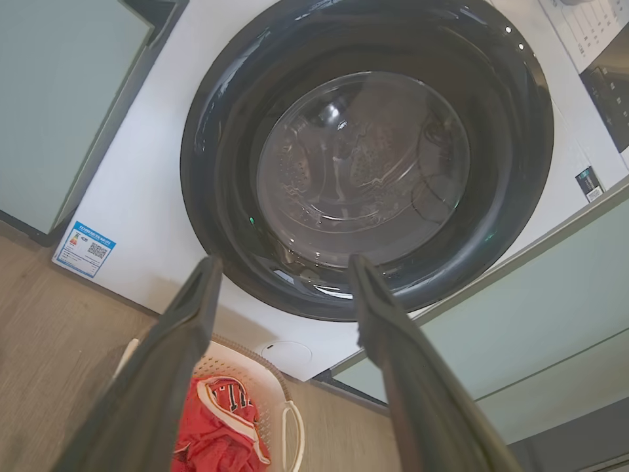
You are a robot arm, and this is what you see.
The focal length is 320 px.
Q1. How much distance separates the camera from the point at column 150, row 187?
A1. 47.0 centimeters

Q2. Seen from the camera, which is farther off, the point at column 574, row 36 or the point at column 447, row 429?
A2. the point at column 574, row 36

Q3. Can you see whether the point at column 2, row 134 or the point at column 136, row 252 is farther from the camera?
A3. the point at column 136, row 252

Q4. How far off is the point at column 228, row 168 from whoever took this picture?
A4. 43.6 centimeters

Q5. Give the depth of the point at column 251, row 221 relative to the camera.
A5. 49.9 centimeters

